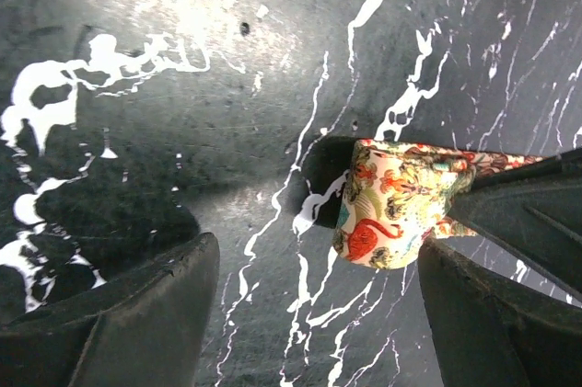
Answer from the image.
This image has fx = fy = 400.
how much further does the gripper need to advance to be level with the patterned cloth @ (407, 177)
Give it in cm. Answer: About 2.7 centimetres
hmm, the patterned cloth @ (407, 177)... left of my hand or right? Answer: Right
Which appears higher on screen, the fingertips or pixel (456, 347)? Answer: The fingertips
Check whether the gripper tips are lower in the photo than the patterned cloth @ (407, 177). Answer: Yes
